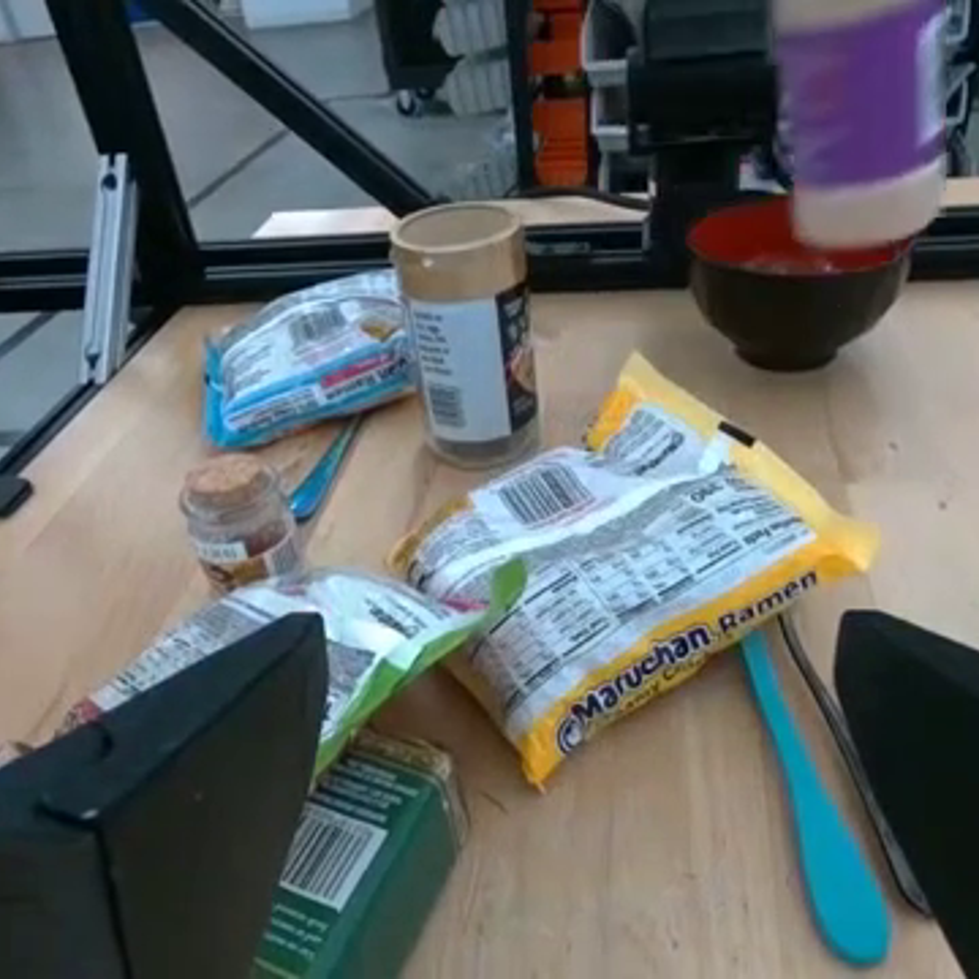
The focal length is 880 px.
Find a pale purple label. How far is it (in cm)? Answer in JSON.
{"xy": [860, 69], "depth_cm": 25.3}
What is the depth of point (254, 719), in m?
0.083
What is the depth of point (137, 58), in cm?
54.5
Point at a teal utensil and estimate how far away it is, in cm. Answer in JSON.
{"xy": [849, 909], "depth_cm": 23.4}
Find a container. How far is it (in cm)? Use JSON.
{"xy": [455, 240], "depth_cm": 38.1}
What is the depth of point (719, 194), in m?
0.528
